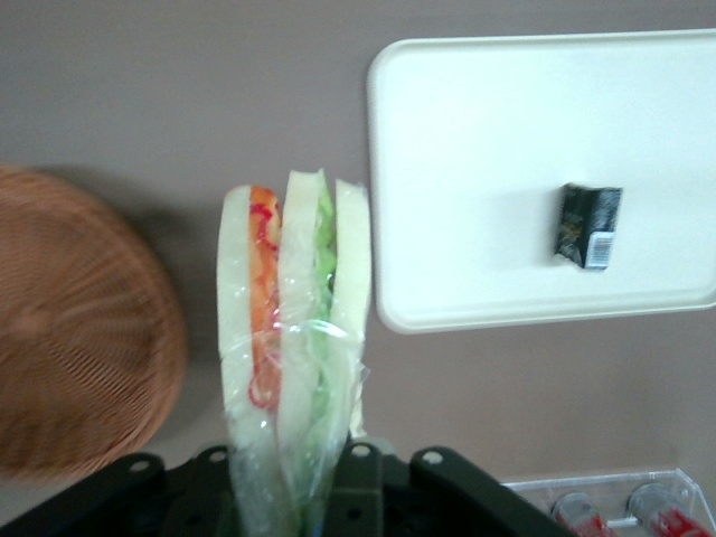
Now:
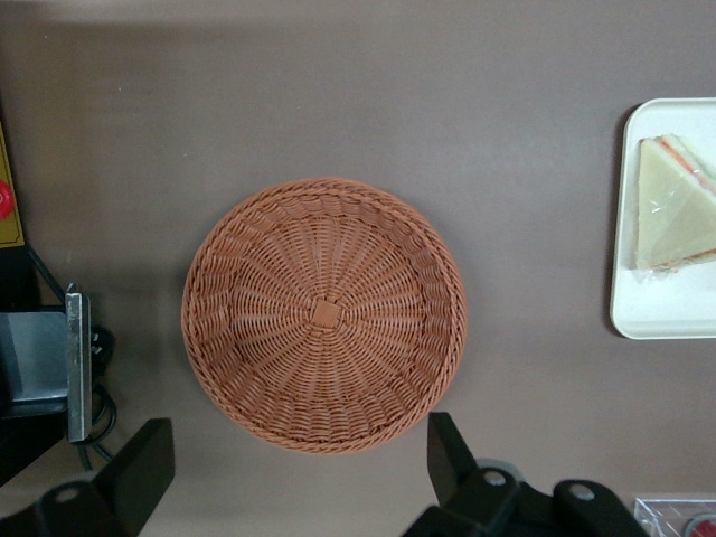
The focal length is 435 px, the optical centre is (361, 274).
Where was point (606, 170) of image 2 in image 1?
[360, 136]
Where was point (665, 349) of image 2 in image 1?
[448, 338]
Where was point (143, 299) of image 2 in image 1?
out of view
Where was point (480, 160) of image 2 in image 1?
[202, 129]
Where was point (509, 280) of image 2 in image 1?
hidden
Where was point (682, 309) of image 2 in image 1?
[463, 294]
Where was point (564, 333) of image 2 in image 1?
hidden
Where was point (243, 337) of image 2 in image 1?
out of view
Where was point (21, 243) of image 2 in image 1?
out of view
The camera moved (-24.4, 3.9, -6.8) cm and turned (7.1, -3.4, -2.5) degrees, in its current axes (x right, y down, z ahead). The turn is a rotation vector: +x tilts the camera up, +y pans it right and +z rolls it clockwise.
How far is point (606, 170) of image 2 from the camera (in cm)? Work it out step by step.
In image 1: (360, 136)
Lens distortion: small
Without the rotation = (360, 136) rotated by (-7.1, 3.4, 2.5) degrees = (390, 194)
Parallax in x = 390 - 606 = -216 px
Pixels from centre = 390 - 361 = 29 px
Depth = (focal length * move right - pixels from centre * move ahead) / parallax = (435 * (-24.4) - 29 * (-6.8)) / (-216) = (-10614 - (-197.2)) / (-216) = -10416.8 / (-216) = 48.2 cm
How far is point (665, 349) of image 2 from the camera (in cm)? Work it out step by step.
In image 1: (448, 338)
Lens distortion: small
Without the rotation = (448, 338) rotated by (-7.1, 3.4, 2.5) degrees = (474, 400)
Parallax in x = 474 - 665 = -191 px
Pixels from centre = 474 - 361 = 113 px
Depth = (focal length * move right - pixels from centre * move ahead) / parallax = (435 * (-24.4) - 113 * (-6.8)) / (-191) = (-10614 - (-768.4)) / (-191) = -9845.6 / (-191) = 51.5 cm
